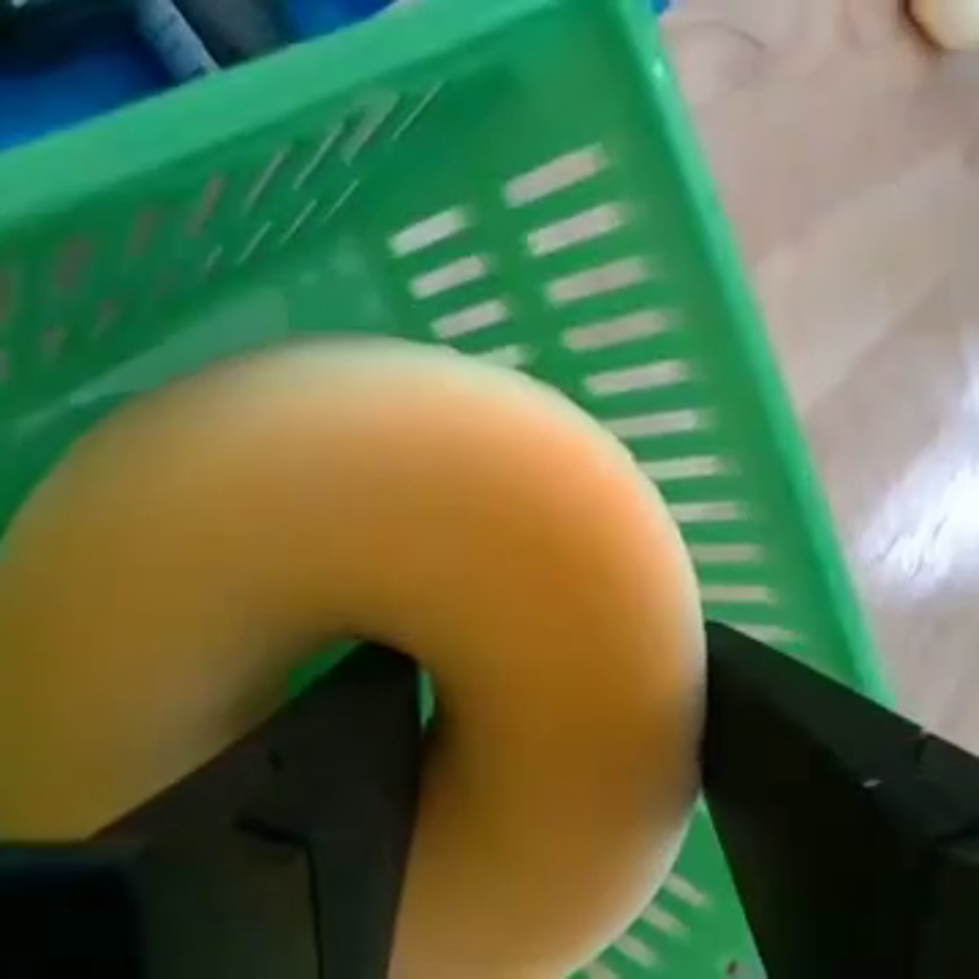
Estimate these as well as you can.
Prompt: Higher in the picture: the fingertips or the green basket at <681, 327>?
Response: the green basket at <681, 327>

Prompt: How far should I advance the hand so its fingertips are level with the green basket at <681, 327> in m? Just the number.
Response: 0.029

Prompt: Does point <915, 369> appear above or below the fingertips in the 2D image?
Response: above

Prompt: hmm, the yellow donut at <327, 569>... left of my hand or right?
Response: left

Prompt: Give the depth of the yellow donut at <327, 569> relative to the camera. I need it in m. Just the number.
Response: 0.082

